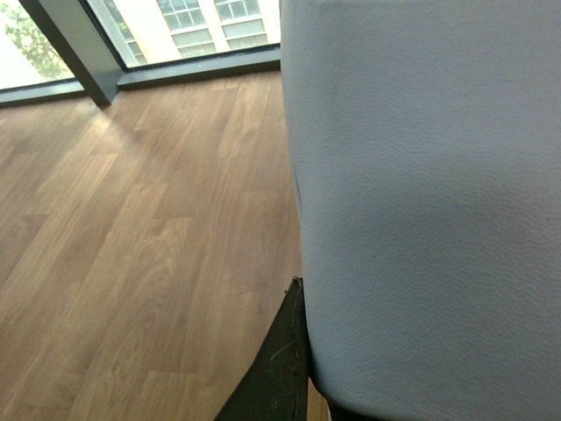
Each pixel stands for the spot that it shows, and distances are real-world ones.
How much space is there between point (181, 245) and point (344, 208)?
2.507ft

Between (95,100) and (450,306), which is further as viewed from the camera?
(95,100)

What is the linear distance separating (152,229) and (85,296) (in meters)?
0.206

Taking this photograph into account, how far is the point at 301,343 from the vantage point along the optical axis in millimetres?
71

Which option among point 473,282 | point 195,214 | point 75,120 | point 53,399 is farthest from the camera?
point 75,120

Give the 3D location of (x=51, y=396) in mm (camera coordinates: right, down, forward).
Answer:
(-425, 336, 643)

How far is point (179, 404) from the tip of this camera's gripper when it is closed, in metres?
0.583

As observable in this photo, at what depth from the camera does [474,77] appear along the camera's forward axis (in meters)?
0.062

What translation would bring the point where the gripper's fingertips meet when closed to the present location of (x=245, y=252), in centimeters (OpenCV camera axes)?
(-8.0, 5.5, 62.9)

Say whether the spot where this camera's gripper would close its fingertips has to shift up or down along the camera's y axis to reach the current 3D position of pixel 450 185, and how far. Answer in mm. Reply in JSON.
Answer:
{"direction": "up", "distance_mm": 27}

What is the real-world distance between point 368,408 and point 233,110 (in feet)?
3.588

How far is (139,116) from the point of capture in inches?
47.07

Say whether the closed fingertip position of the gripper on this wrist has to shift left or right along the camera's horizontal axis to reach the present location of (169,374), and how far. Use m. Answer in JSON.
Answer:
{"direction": "left", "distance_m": 0.203}

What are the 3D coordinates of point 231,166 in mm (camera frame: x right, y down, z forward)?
(-126, -128, 914)

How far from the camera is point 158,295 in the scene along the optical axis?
72.0cm

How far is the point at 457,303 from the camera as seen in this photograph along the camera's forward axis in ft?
0.200

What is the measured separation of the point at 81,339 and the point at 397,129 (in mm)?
808

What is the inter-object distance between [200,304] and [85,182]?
605mm

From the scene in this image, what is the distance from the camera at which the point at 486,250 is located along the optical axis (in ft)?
0.197

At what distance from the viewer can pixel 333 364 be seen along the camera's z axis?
0.230ft

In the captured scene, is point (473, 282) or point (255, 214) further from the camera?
point (255, 214)

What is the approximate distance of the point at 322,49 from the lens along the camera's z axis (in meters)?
0.069

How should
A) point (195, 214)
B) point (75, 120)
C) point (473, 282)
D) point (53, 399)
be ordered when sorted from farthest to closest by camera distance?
1. point (75, 120)
2. point (195, 214)
3. point (53, 399)
4. point (473, 282)

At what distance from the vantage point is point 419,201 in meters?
0.061

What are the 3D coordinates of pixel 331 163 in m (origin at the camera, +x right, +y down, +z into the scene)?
(0.010, -0.010, 0.069)

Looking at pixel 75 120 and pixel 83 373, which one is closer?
pixel 83 373

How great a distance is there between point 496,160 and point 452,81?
0.053 ft
